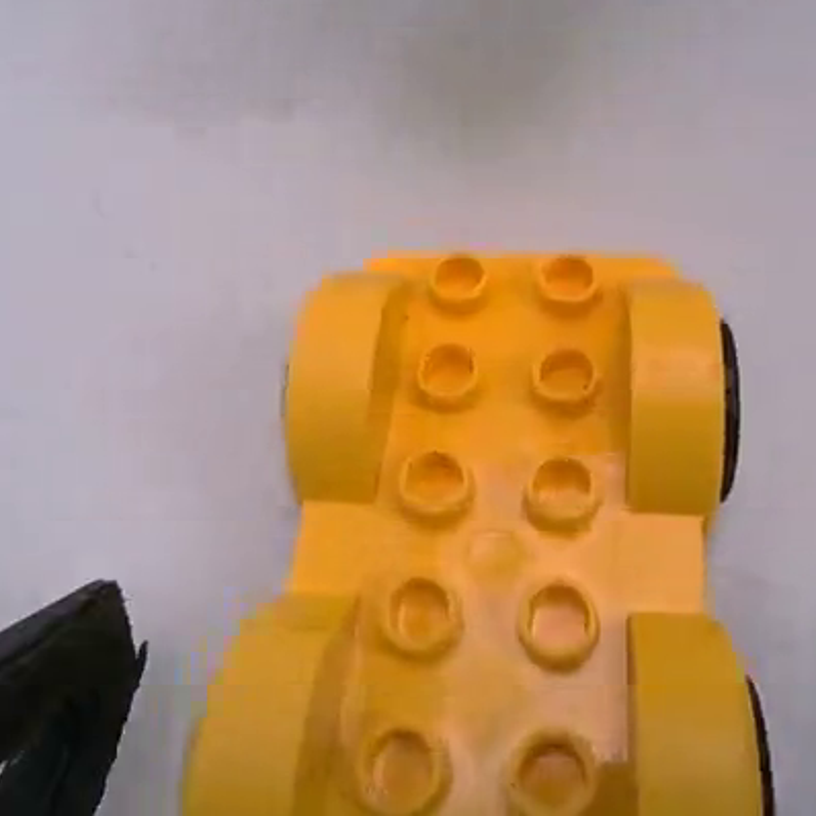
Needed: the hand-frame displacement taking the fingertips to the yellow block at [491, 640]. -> Left by 4mm, down by 1mm, back by 2mm
